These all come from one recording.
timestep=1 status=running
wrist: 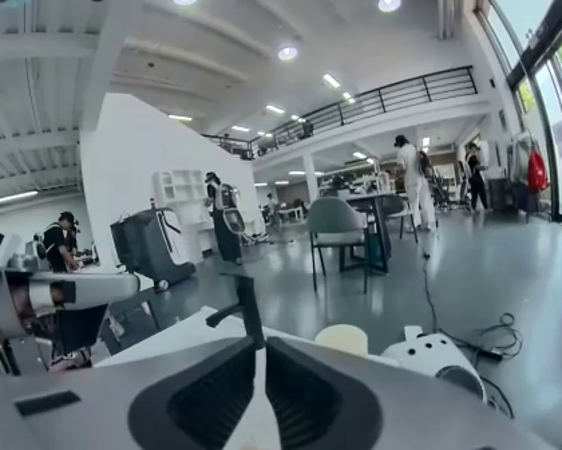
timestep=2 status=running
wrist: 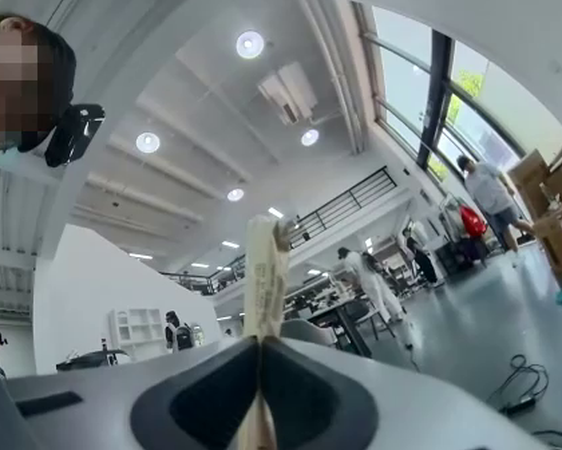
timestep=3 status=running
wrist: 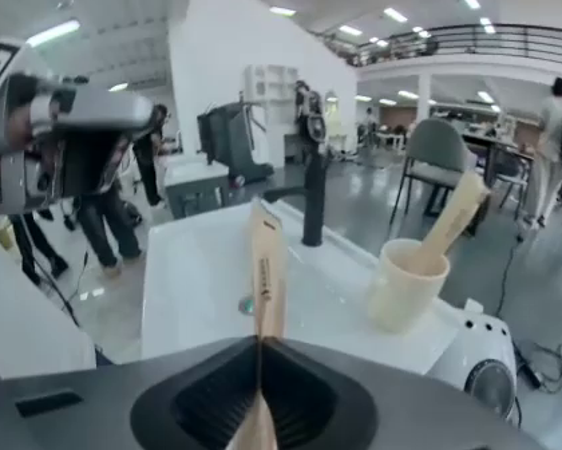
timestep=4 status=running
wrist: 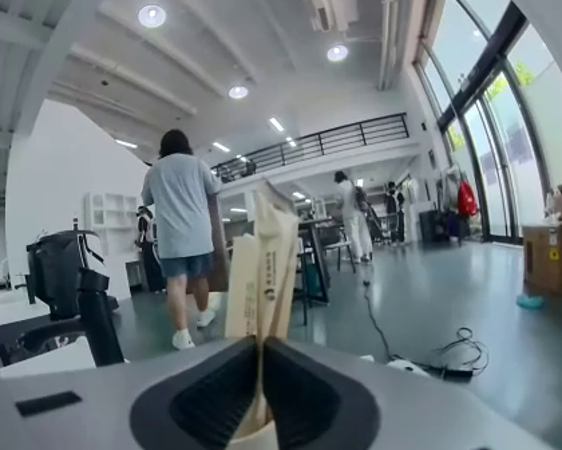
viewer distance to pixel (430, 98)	3.91 meters
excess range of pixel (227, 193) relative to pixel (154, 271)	3.86 meters
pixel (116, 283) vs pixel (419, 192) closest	Pixel (116, 283)
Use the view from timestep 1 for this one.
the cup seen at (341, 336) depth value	0.30 meters
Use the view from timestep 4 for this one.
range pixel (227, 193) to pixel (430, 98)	6.70 meters
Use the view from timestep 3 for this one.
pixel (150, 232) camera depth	0.49 meters
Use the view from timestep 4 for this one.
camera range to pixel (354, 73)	5.50 meters
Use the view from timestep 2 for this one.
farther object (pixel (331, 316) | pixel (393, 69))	Pixel (393, 69)
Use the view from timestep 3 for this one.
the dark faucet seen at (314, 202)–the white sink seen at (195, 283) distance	0.26 meters
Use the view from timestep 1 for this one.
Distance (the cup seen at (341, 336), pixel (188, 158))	4.58 meters
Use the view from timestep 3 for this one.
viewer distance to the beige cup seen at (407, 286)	0.20 meters
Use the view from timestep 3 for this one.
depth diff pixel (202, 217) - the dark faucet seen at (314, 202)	0.20 meters
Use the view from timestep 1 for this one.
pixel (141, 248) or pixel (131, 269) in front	Pixel (131, 269)
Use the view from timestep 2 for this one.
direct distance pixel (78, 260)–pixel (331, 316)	4.08 meters
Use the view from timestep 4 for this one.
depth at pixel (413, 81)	4.08 meters
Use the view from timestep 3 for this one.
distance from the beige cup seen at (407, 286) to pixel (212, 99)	3.47 meters
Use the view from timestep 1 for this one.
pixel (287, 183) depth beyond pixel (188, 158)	4.00 meters
